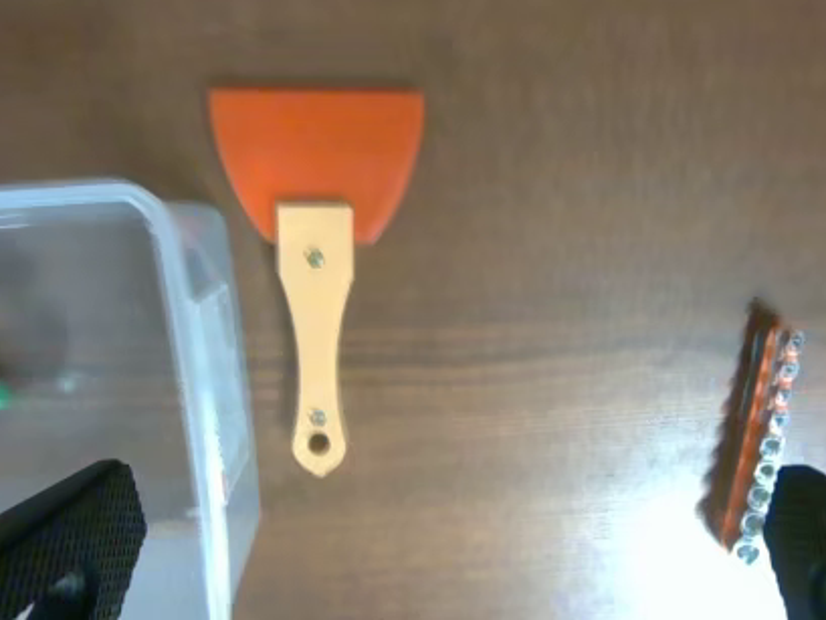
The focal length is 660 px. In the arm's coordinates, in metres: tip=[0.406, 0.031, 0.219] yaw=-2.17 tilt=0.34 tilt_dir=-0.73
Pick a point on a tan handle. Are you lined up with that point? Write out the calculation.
Tan handle: pixel (316, 225)
Where the gripper would land: (426, 285)
Offset right in the image ≈ -0.053 m
Offset up in the image ≈ 0.029 m
Image right, in the arm's axes = (cos(yaw), sin(yaw)) = (cos(-2.17), sin(-2.17)) = (-0.564, -0.826)
Image up, in the arm's axes = (-sin(yaw), cos(yaw)) = (0.826, -0.564)
Move = offset right · image right + offset up · image up = -0.053 · (-0.564, -0.826) + 0.029 · (0.826, -0.564) = (0.054, 0.027) m
Target = tip + move = (0.406, 0.031) + (0.054, 0.027) = (0.460, 0.058) m
Distance to move = √(0.054² + 0.027²) = 0.060 m
Lined up (within 0.02 m)? 0.060 ≥ 0.02, so no
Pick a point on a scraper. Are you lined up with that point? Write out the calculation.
Scraper: pixel (320, 146)
Where the gripper would land: (426, 285)
Offset right in the image ≈ -0.051 m
Offset up in the image ≈ 0.067 m
Image right, in the arm's axes = (cos(yaw), sin(yaw)) = (cos(-2.17), sin(-2.17)) = (-0.564, -0.826)
Image up, in the arm's axes = (-sin(yaw), cos(yaw)) = (0.826, -0.564)
Move = offset right · image right + offset up · image up = -0.051 · (-0.564, -0.826) + 0.067 · (0.826, -0.564) = (0.084, 0.004) m
Target = tip + move = (0.406, 0.031) + (0.084, 0.004) = (0.490, 0.035) m
Distance to move = √(0.084² + 0.004²) = 0.084 m
Lined up (within 0.02 m)? 0.084 ≥ 0.02, so no
